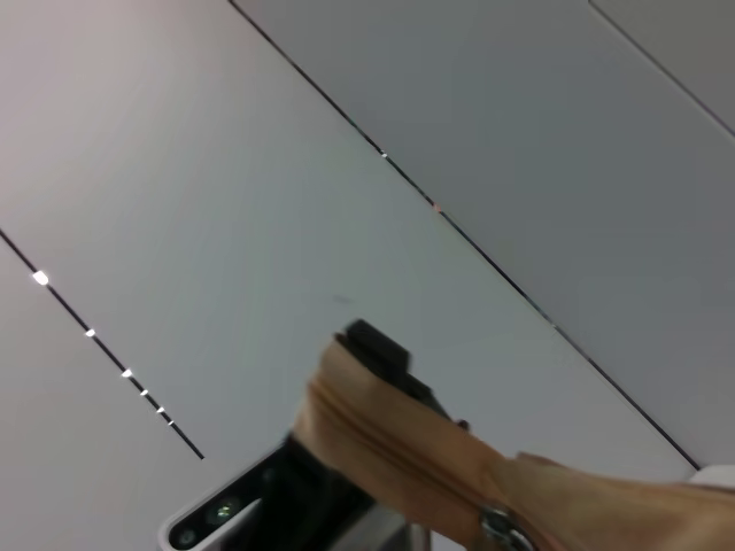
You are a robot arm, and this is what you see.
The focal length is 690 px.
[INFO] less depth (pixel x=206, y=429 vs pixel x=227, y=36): Pixel x=206, y=429
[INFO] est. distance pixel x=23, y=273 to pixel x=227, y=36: 0.419 m
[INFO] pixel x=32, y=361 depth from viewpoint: 0.810 m
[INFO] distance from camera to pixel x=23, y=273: 0.842 m
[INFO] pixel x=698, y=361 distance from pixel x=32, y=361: 0.744 m
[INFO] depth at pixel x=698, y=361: 0.752 m
